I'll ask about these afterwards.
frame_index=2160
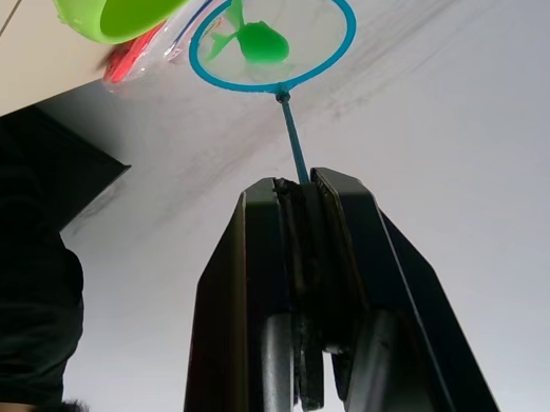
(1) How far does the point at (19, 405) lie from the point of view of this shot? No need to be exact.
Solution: 0.81 m
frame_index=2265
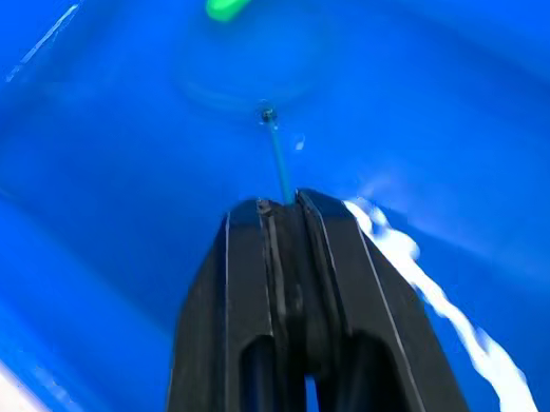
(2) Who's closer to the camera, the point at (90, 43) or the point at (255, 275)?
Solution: The point at (255, 275)
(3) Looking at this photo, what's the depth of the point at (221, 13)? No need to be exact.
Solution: 0.16 m
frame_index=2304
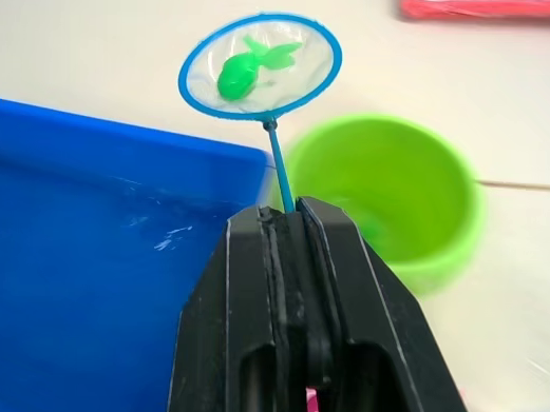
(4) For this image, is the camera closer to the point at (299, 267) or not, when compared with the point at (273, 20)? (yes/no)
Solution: Yes
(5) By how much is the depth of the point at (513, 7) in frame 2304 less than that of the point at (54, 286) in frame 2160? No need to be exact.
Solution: 0.41 m
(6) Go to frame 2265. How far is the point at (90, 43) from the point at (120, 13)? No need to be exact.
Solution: 0.02 m
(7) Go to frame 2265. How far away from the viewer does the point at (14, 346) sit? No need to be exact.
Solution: 0.09 m
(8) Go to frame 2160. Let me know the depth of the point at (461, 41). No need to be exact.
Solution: 0.71 m
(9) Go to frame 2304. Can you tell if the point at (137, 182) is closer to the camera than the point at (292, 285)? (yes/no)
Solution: No
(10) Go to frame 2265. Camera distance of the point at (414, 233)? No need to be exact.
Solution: 0.15 m
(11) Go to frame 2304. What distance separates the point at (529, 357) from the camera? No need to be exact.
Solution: 0.25 m
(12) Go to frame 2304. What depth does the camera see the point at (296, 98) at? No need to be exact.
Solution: 0.18 m
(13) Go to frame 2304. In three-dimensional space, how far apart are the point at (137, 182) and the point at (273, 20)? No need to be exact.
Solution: 0.16 m
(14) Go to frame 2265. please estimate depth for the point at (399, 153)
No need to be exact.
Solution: 0.15 m
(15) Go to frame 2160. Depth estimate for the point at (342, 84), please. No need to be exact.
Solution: 0.80 m
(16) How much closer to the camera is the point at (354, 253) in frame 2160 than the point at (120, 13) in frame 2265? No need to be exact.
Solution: 0.11 m
